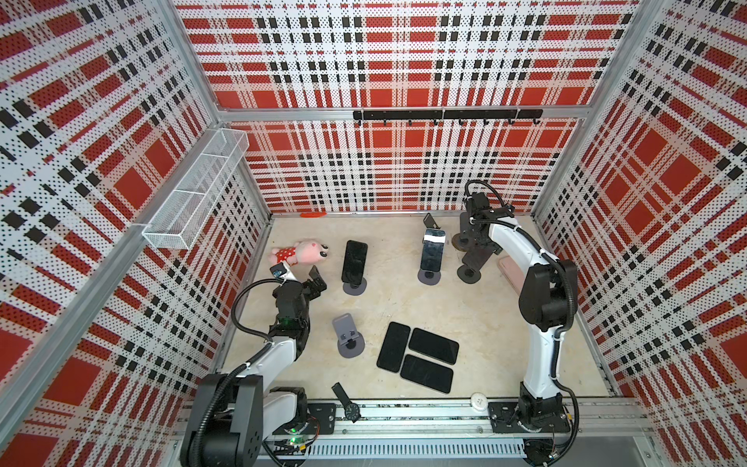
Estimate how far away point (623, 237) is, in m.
0.82
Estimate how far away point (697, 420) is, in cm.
62.4
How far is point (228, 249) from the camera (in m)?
1.00
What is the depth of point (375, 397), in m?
0.79
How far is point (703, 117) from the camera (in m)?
0.60
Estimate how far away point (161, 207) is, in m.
0.66
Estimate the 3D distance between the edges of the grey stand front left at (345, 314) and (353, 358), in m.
0.15
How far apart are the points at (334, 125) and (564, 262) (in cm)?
79.8
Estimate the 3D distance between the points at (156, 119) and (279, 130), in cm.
34.7
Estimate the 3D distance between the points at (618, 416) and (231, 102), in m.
1.43
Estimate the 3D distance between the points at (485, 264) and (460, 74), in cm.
59.3
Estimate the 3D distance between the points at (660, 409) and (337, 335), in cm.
84.7
